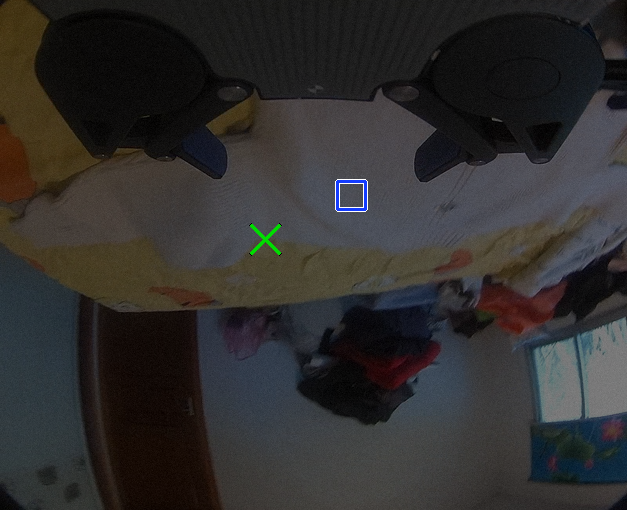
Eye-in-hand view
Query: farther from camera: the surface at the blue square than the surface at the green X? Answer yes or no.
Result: No
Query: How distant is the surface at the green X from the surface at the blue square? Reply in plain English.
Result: It's about 5.5 in.
